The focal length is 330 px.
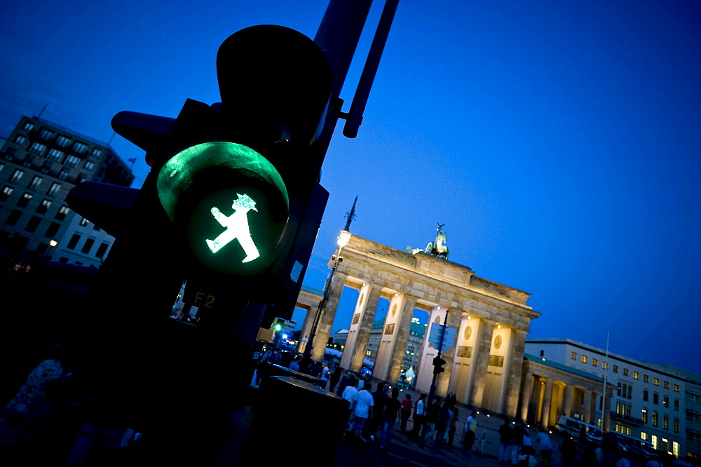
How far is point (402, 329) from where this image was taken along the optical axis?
1375 inches

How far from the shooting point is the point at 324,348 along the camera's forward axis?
31156mm

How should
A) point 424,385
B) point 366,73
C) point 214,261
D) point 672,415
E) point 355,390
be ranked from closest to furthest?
point 214,261 < point 366,73 < point 355,390 < point 424,385 < point 672,415

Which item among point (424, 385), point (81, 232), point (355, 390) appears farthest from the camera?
point (81, 232)

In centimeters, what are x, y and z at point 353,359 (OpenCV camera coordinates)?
(32, 1257, 3278)

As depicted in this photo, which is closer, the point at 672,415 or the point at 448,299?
the point at 448,299

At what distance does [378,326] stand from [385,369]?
36.1 meters

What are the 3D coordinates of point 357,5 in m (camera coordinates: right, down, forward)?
(0.06, -1.76, 2.54)

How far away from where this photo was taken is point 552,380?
1636 inches

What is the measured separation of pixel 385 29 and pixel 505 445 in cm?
1689

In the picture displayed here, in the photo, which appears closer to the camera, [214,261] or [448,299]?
[214,261]

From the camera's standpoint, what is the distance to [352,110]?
1.99 m

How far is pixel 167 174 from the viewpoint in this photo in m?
1.16

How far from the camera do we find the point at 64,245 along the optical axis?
45.6 metres

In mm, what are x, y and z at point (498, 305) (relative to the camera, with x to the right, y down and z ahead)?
(17175, 8323, 38000)

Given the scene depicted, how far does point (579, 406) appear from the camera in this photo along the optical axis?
43.5 metres

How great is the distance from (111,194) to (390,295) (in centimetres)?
4202

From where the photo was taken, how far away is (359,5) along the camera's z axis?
255 cm

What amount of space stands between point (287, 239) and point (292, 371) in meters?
1.16

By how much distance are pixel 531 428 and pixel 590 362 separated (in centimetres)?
3800

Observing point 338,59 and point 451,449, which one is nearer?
point 338,59

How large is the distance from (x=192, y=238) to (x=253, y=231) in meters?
0.20

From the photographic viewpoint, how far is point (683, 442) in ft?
200
